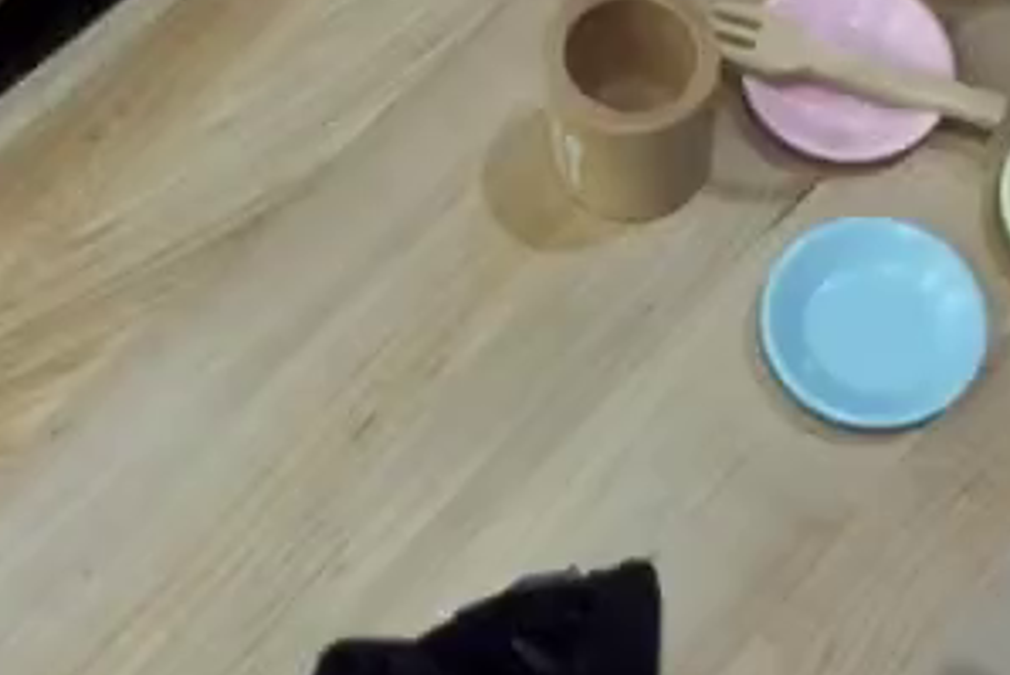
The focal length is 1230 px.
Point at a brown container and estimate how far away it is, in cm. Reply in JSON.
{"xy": [632, 59], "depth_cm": 42.3}
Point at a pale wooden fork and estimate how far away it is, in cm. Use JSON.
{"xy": [767, 45], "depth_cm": 44.9}
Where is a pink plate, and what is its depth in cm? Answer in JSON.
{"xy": [865, 15], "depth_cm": 46.3}
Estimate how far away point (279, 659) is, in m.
0.400
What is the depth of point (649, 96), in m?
0.434
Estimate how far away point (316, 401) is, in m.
0.424
